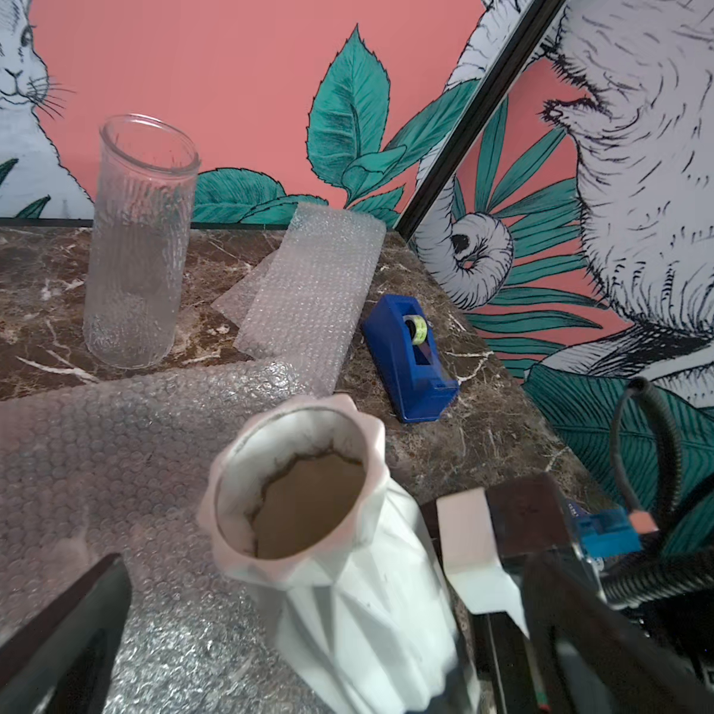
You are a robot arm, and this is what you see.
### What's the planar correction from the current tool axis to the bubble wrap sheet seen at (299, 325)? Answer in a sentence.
Move 30 mm left and 121 mm down.

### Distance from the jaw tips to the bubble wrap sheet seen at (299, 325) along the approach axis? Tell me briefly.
Still 406 mm.

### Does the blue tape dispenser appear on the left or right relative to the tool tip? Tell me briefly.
Right, no doubt.

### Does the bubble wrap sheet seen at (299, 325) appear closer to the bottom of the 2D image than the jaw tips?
No.

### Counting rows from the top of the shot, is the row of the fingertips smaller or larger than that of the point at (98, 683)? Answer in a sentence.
The row number is smaller for the fingertips.

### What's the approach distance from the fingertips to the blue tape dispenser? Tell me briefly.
The blue tape dispenser: 392 mm.

